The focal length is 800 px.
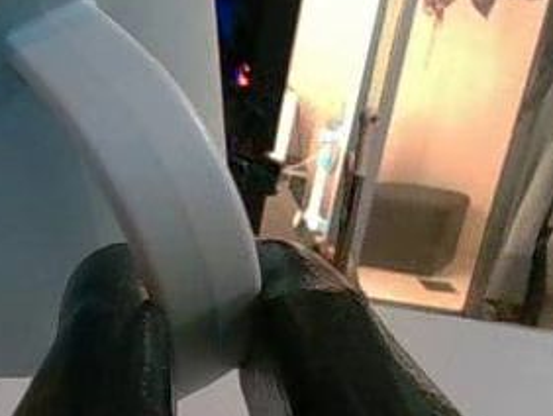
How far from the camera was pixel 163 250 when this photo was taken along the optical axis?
8.2cm

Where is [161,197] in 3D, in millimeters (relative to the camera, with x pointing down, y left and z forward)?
(-1, 12, 81)

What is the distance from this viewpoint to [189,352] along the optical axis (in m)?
0.086

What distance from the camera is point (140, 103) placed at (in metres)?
0.082

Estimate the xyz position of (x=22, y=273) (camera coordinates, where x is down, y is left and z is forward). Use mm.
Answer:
(10, 40, 119)

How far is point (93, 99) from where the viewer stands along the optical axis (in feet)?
0.270

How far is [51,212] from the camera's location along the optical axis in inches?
4.28

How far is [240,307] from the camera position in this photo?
0.281 feet

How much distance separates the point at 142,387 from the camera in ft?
0.228

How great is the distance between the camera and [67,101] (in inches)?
3.25

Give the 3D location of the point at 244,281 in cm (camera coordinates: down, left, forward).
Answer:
(0.8, 0.4, 8.5)

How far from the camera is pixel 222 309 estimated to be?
8.5 cm
